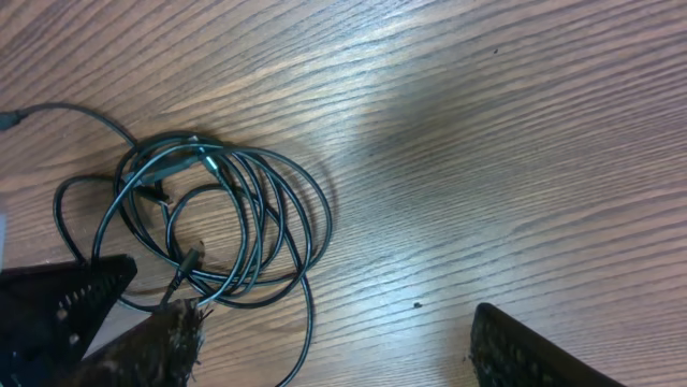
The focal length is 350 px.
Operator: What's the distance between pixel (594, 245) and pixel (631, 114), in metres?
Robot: About 0.094 metres apart.
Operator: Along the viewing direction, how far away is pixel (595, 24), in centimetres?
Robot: Somewhere near 20.5 centimetres.
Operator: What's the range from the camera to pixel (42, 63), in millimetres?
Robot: Pixel (42, 63) sits about 269 millimetres away.
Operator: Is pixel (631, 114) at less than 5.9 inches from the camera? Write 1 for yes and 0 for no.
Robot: 0
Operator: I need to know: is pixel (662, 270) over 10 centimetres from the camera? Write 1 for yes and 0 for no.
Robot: 1
